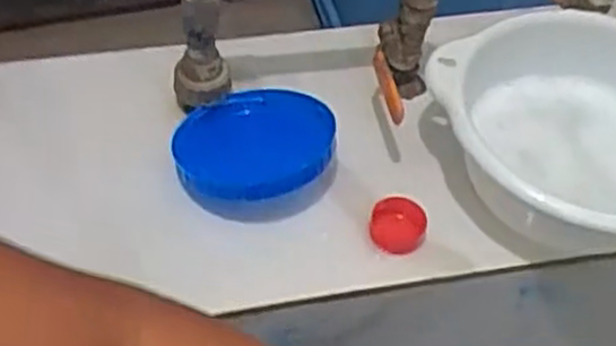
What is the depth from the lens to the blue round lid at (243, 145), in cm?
61.9
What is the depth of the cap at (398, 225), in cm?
59.4
